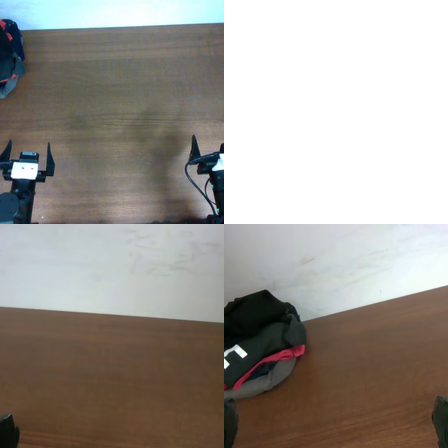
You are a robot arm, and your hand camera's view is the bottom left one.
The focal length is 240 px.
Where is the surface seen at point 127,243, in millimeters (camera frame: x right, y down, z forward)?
(36, -213, 543)

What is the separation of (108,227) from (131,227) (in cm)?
5.0

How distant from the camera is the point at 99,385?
14.80 inches

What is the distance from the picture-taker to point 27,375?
0.394 meters

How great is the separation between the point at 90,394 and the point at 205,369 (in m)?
0.216

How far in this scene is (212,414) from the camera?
326 mm

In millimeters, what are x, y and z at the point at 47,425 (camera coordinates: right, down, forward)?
(-82, 116, 304)

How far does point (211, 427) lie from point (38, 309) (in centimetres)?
50.6

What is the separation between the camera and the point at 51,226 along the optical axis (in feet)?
1.781

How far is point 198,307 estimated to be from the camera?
1.964ft

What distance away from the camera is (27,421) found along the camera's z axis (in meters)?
0.310

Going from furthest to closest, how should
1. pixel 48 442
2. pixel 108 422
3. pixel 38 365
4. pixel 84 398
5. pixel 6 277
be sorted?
pixel 6 277 → pixel 38 365 → pixel 84 398 → pixel 108 422 → pixel 48 442

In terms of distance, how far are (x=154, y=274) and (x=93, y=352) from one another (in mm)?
254

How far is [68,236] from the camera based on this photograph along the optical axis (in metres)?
0.549

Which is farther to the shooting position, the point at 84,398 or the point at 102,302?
the point at 102,302

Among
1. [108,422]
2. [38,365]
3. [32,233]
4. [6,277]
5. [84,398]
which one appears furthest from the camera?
[6,277]

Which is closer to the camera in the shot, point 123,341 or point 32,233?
point 123,341

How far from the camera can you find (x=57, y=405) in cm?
33.6

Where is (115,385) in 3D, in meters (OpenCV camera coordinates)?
(0.007, 0.080, 0.377)

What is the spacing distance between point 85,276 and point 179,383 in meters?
0.352

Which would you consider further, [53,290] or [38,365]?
[53,290]

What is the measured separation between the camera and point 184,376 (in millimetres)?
403

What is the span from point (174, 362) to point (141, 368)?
6.9 centimetres
